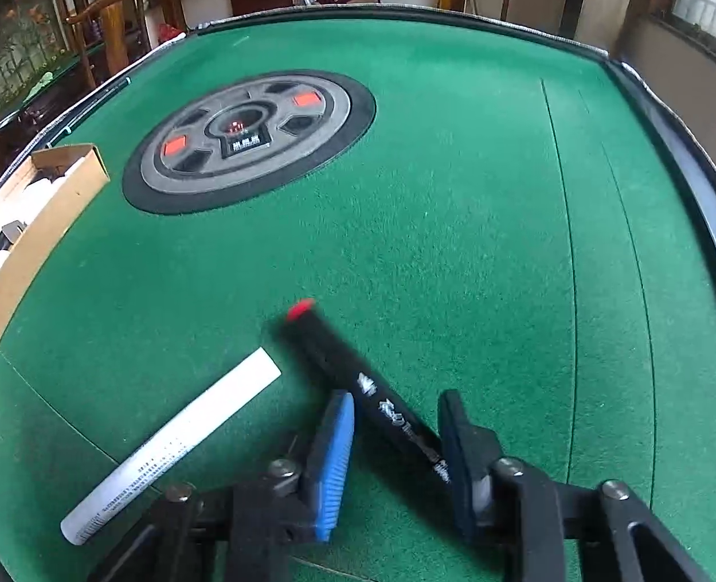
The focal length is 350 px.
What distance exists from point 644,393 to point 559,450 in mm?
55

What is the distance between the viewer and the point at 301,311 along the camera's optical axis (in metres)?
0.149

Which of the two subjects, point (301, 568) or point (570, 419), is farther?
point (570, 419)

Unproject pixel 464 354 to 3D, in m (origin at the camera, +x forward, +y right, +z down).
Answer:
(0.138, 0.043, 0.026)

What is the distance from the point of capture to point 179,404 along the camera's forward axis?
0.133m

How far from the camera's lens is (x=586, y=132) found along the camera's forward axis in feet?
0.782

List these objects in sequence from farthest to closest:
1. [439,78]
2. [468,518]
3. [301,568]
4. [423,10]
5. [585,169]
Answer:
[423,10] > [439,78] > [585,169] > [301,568] > [468,518]

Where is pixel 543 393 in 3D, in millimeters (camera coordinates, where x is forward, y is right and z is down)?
(125, 75, 41)

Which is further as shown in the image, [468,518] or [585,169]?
[585,169]

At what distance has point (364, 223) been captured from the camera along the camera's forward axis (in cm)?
18.2

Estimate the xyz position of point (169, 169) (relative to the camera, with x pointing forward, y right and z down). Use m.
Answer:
(0.232, -0.146, -0.093)

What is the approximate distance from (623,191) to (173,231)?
0.993ft

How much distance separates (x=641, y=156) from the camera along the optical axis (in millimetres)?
222

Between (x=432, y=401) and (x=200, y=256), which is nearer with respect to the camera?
(x=432, y=401)

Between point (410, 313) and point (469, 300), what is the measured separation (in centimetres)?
2.7

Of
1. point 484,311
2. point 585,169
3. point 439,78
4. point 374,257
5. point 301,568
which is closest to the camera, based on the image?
point 301,568

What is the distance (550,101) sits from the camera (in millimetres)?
269

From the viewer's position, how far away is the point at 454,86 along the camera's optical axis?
279 mm

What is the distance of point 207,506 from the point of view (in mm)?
69

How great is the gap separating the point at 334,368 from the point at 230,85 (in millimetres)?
335

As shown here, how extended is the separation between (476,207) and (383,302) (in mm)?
81

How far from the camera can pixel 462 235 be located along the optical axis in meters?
0.173

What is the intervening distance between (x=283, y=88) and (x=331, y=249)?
0.217m
